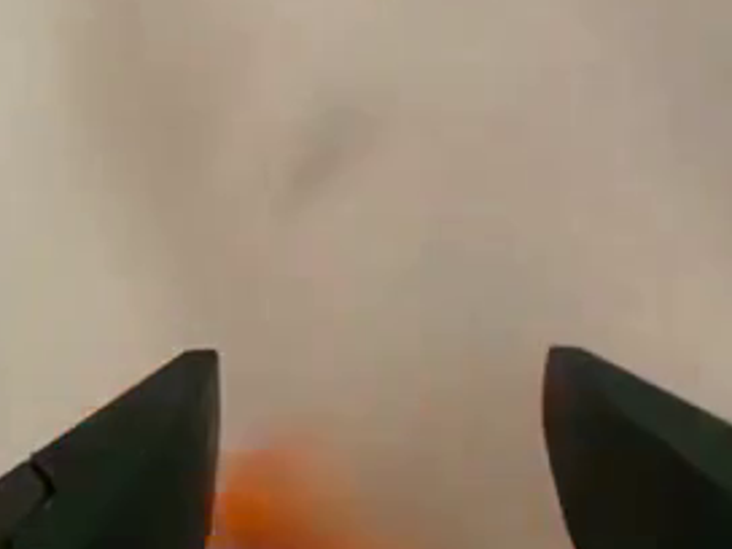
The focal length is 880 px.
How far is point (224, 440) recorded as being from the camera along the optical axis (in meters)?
0.22

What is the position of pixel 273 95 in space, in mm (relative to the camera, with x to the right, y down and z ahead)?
(-25, -48, 232)

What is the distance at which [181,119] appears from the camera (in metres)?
0.23

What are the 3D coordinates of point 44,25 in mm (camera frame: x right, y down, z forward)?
(-92, -71, 240)

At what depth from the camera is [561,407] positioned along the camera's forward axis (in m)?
0.10

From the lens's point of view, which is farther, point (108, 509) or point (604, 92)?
point (604, 92)

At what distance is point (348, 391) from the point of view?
0.22 meters

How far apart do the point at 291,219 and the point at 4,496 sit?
0.534ft

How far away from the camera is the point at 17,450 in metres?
0.23

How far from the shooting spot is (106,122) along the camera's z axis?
0.771ft

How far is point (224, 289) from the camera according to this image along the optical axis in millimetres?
226

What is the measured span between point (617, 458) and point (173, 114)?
17.6 centimetres

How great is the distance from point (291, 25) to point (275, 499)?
12.4 cm

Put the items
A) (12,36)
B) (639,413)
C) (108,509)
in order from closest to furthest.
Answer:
(108,509), (639,413), (12,36)

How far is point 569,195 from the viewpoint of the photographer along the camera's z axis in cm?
22.2

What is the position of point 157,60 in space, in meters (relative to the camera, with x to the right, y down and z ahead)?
(-0.058, -0.059, 0.236)

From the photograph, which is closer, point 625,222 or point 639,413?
point 639,413

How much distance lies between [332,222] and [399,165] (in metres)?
0.02

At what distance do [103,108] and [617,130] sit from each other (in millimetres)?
136

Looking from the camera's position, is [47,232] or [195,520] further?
[47,232]

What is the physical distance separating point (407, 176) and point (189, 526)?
0.489 ft

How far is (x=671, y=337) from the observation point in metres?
0.21

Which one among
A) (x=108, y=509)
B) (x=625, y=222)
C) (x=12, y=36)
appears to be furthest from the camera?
(x=12, y=36)
